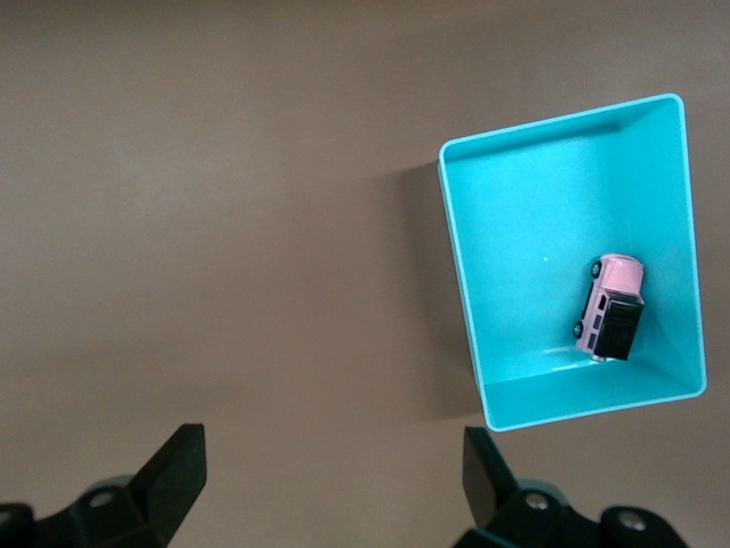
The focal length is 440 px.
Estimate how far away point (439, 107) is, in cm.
53.2
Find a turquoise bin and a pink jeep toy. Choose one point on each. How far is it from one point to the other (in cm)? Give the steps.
Turquoise bin: at (551, 194), depth: about 54.4 cm
Pink jeep toy: at (605, 331), depth: about 51.5 cm
Gap across the image: about 17.4 cm
Depth gap = 54.4 - 51.5 = 2.9 cm
Total distance = sqrt(gap across the image^2 + depth gap^2) = sqrt(17.4^2 + 2.9^2) = 17.6 cm
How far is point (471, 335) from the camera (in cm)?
49.8
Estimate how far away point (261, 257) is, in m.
0.57
